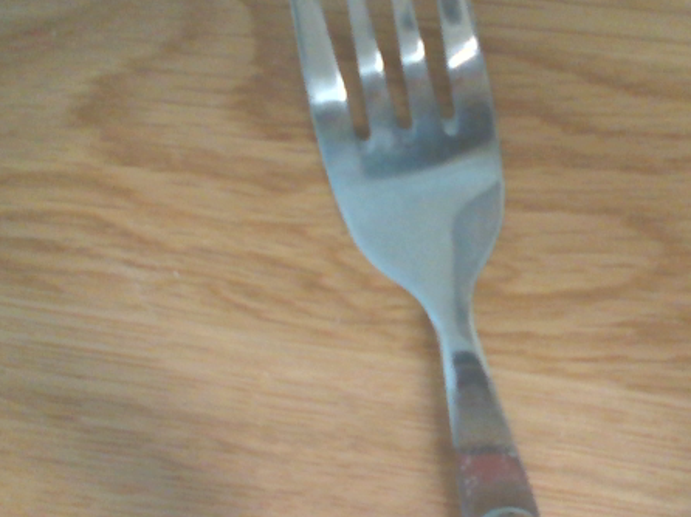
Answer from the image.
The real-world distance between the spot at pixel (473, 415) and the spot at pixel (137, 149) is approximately 7 cm.
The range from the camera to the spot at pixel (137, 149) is 15 cm.
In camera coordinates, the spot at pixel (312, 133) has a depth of 15 cm.
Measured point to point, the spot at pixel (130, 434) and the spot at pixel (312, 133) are 6 cm apart.
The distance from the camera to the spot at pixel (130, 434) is 15 cm.
